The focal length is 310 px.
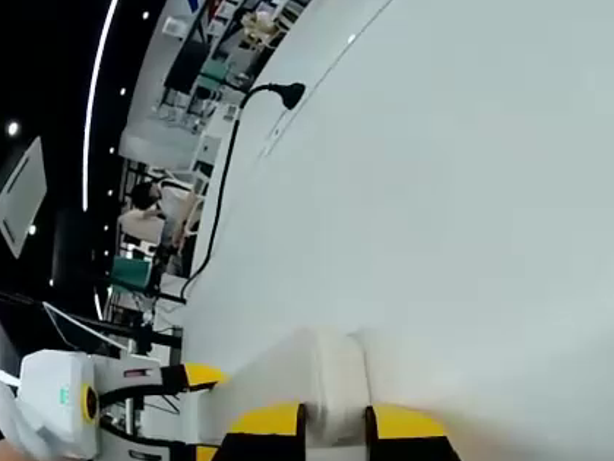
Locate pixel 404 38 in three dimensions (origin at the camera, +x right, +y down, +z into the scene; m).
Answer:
(0.073, -0.156, 0.204)

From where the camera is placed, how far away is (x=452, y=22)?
15.7cm

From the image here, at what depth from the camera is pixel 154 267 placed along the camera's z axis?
1824 millimetres

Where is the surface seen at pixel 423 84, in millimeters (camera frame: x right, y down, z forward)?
(70, -93, 168)

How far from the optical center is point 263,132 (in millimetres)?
494

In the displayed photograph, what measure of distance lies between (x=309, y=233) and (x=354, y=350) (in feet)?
0.385

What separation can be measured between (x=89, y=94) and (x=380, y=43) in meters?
5.277

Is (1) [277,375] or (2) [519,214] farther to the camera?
(1) [277,375]

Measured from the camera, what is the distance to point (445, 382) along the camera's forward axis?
0.098 meters

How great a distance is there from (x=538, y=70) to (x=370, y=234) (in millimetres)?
126

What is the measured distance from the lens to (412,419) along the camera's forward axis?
0.286 feet

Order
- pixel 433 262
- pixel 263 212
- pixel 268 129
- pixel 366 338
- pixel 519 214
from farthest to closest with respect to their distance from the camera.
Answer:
1. pixel 268 129
2. pixel 263 212
3. pixel 366 338
4. pixel 433 262
5. pixel 519 214

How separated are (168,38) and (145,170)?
2.778m

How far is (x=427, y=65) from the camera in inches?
6.65

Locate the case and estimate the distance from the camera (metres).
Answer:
(336, 359), 0.124 metres

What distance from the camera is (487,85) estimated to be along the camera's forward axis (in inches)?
4.81

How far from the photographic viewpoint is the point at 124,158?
535.6 centimetres

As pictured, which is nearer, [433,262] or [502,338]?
[502,338]
